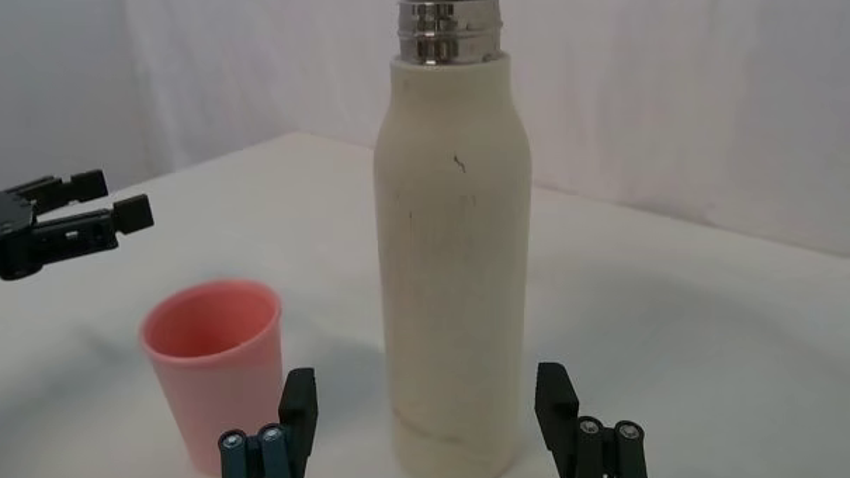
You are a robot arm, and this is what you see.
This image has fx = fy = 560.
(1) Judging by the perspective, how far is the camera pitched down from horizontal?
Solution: approximately 27°
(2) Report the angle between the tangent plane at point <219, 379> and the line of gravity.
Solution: approximately 8°
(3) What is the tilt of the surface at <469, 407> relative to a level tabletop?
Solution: approximately 89°
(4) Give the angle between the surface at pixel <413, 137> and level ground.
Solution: approximately 70°
